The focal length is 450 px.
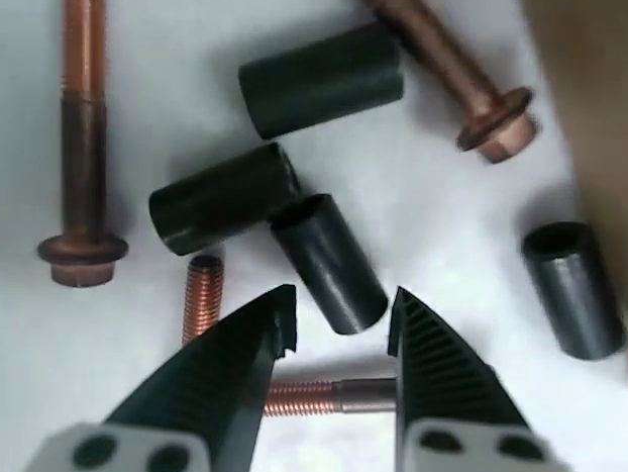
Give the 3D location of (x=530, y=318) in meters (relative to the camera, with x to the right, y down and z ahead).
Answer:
(0.066, 0.025, 0.137)

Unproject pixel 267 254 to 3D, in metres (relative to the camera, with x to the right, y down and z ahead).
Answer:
(-0.013, 0.005, 0.129)

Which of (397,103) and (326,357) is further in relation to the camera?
(326,357)

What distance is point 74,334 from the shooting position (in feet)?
0.447

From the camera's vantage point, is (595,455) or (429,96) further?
(595,455)

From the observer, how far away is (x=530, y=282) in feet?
0.436

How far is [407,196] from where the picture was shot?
12.4 centimetres

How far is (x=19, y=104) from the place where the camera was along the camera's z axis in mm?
114

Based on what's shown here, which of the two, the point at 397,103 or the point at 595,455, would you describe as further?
the point at 595,455

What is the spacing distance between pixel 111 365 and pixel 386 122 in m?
0.108

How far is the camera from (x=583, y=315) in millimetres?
116

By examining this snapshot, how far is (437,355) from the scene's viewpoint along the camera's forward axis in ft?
0.325

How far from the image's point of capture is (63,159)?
11.2 centimetres

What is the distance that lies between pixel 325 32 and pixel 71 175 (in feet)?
0.231

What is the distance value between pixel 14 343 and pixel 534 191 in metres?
0.156

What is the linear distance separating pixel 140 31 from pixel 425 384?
0.102m

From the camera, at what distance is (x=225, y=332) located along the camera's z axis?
0.109 m

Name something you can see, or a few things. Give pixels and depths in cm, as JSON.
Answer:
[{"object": "bolt", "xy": [325, 396], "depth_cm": 13.6}, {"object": "sleeve", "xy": [329, 262], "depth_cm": 11.2}]
